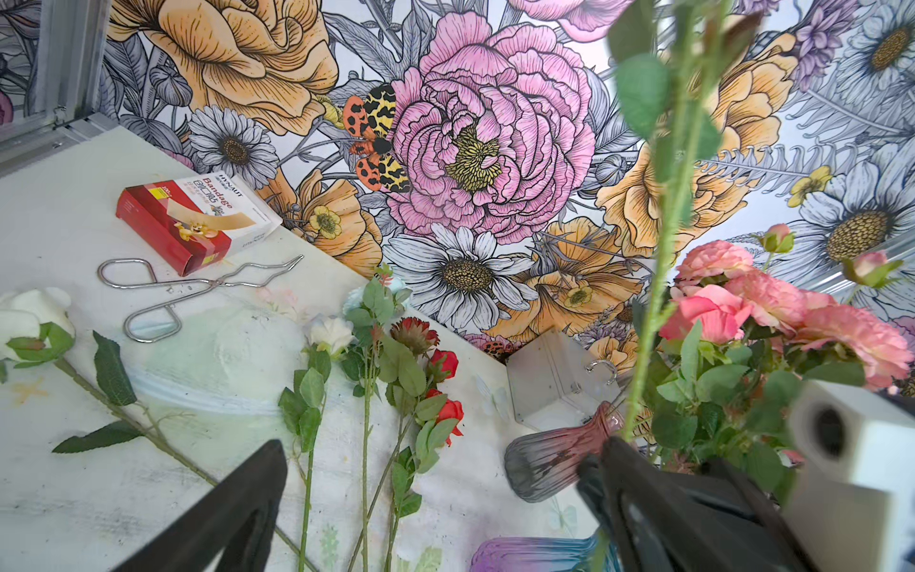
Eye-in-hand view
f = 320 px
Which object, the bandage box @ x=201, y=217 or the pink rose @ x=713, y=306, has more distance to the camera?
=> bandage box
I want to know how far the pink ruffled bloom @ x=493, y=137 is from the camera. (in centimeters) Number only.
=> 49.4
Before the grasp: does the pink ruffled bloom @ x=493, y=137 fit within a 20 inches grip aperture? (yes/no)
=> yes
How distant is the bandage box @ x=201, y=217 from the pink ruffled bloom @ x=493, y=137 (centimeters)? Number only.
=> 41.7
